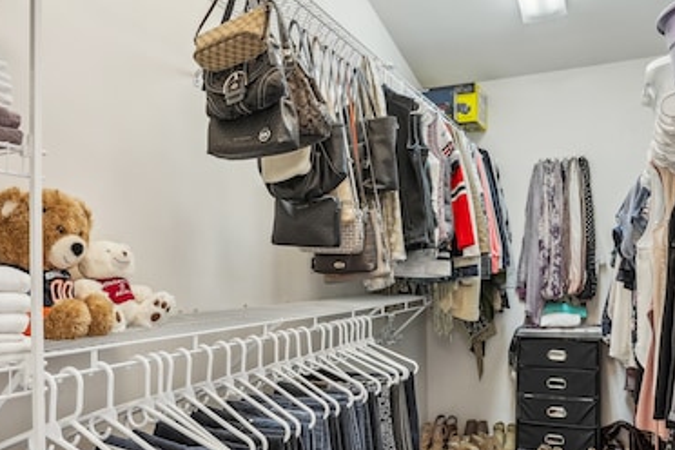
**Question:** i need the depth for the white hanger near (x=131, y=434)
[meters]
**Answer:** 1.49 metres

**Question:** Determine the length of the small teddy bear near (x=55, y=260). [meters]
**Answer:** 0.34 metres

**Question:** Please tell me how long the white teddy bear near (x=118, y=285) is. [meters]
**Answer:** 0.23 metres

